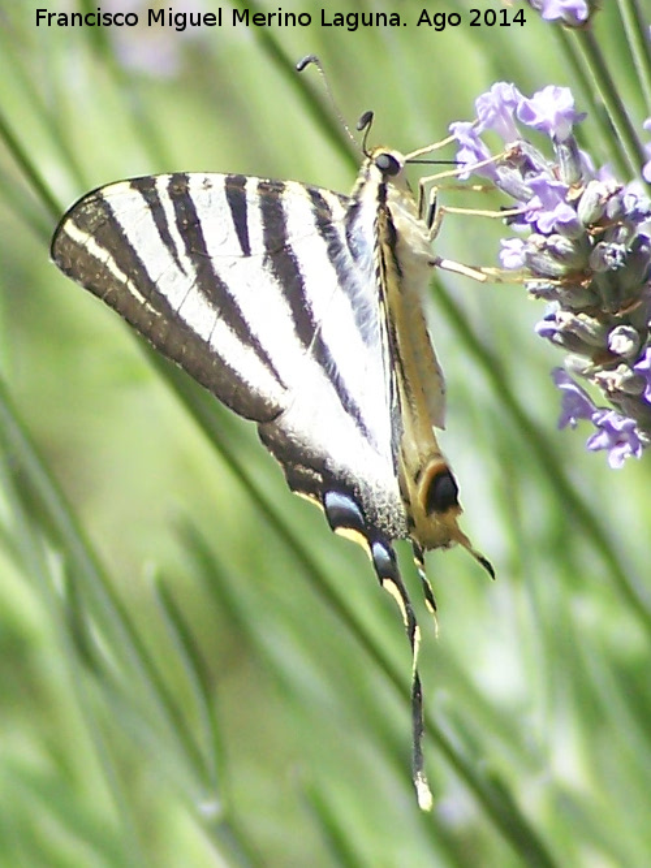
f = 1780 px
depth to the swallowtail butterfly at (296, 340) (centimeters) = 18.1
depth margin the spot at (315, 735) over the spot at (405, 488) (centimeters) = 2.7
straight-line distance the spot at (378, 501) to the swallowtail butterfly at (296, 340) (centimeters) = 1.9
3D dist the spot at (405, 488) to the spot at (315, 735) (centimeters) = 4.0
